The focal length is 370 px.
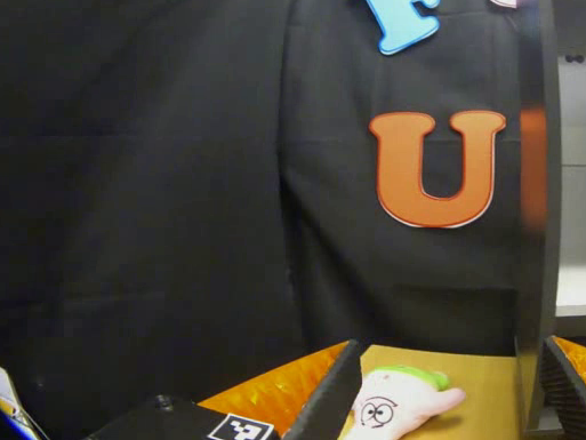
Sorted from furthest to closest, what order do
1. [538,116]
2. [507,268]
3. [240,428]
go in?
[507,268] > [538,116] > [240,428]

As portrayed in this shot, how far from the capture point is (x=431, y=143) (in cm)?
69.7

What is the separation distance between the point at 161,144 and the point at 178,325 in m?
0.404

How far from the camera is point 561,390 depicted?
96 millimetres

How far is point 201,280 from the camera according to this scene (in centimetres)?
77.1

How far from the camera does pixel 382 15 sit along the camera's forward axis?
750 millimetres

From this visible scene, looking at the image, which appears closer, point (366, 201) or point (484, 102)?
point (484, 102)

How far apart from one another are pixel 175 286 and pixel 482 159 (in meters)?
0.700

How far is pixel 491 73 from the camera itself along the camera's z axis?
24.46 inches

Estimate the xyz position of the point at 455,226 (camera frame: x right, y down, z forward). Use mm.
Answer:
(324, 19, 683)

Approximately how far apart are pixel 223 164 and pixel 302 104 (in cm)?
25.0

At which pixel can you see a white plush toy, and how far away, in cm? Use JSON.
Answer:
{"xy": [392, 407], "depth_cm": 45.5}

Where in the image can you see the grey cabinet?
[535, 148]

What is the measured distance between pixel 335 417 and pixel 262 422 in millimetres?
34

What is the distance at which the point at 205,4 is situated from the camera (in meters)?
0.678

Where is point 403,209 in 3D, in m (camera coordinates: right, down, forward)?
(0.232, -0.024, 0.740)

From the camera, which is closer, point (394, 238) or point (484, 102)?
point (484, 102)

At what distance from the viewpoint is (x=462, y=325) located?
70.8 cm

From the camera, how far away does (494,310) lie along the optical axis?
26.05 inches
